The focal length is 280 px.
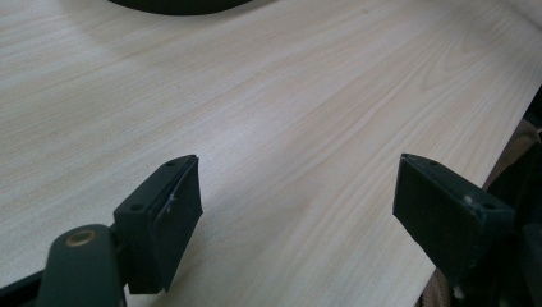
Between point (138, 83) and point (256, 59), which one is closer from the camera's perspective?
point (138, 83)

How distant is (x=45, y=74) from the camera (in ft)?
0.432

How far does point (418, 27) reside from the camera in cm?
24.1

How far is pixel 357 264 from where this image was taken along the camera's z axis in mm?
133

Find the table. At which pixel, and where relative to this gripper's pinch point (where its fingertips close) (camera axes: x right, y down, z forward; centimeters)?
(286, 96), offset (0.0, -4.2, 5.3)

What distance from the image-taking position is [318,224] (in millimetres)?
137

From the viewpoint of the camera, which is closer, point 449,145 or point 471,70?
point 449,145

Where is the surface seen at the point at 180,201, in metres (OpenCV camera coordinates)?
(-0.026, 0.014, 0.081)

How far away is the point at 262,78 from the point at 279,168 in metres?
0.059

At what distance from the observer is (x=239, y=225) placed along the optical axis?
0.415ft

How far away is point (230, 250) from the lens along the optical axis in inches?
4.76

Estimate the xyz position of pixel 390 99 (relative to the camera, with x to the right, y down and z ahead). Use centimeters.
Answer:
(8.3, -3.8, 19.1)

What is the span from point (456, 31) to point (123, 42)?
281 millimetres

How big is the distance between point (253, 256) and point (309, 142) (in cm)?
6.9

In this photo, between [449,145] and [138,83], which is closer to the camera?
[138,83]

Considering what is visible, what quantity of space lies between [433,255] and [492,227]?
2.1 centimetres

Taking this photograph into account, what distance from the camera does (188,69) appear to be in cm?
15.6

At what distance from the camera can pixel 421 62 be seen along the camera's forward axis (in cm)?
22.0
